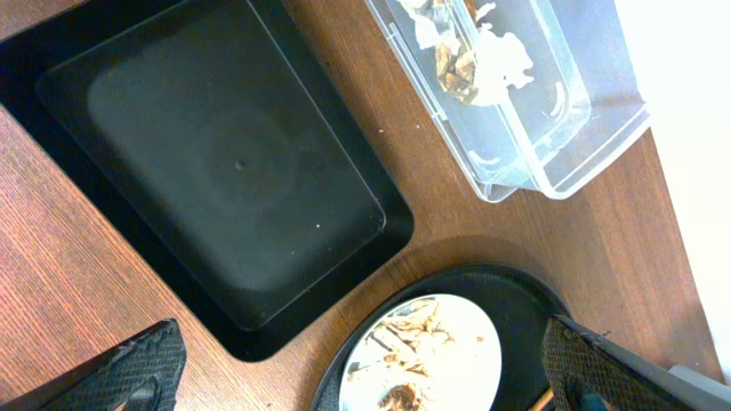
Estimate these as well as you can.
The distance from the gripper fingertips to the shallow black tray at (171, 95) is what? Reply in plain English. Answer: Straight-line range from the fingertips to the shallow black tray at (171, 95): 10.4 in.
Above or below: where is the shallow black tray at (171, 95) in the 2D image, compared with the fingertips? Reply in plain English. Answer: The shallow black tray at (171, 95) appears above the fingertips in the 2D image.
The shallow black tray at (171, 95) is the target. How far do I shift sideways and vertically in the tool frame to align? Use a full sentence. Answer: In the gripper frame, pointing the fingers straight at the shallow black tray at (171, 95) calls for a shift of 5.8 in left and 0.9 in up.
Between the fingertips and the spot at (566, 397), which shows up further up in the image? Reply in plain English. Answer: In the image, the fingertips appear further up.
